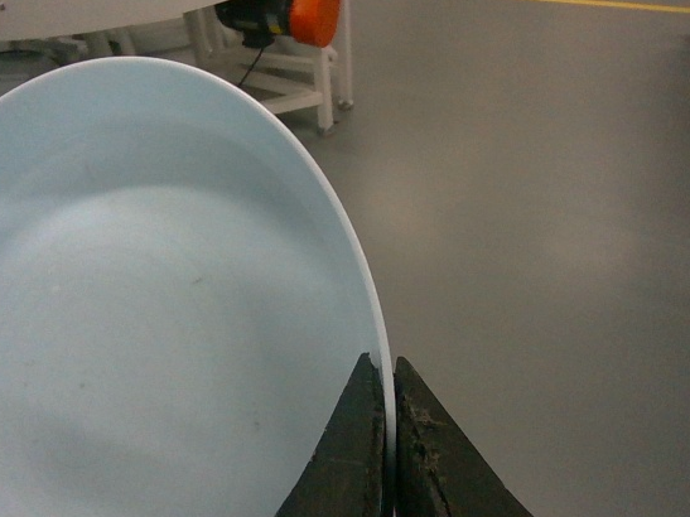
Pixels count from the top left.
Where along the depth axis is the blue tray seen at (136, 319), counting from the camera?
About 13.3 centimetres
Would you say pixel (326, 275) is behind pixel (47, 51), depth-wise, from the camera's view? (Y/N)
N
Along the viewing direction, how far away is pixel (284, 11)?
About 141.8 centimetres
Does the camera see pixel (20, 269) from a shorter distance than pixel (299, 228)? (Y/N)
N
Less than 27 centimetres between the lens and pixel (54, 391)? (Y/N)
Y
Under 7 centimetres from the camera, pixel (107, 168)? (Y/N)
N
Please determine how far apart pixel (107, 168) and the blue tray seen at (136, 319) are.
About 4.5 centimetres
